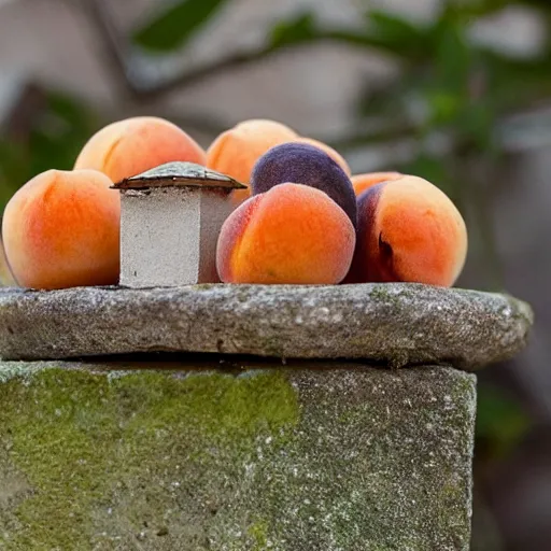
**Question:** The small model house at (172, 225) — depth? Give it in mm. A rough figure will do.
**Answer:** Somewhere near 612 millimeters.

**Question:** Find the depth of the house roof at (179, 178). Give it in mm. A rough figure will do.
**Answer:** About 602 millimeters.

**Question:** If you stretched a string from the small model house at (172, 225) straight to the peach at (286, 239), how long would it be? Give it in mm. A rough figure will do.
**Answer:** Straight line: 63 millimeters.

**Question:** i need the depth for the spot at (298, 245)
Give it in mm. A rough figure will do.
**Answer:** Around 589 millimeters.

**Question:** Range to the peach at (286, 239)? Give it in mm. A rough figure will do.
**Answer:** That's 587 millimeters.

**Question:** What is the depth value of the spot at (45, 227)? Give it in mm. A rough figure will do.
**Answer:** Somewhere near 624 millimeters.

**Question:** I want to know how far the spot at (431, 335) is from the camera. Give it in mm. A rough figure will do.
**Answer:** 593 millimeters, roughly.

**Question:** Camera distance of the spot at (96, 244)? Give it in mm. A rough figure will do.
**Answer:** About 636 millimeters.

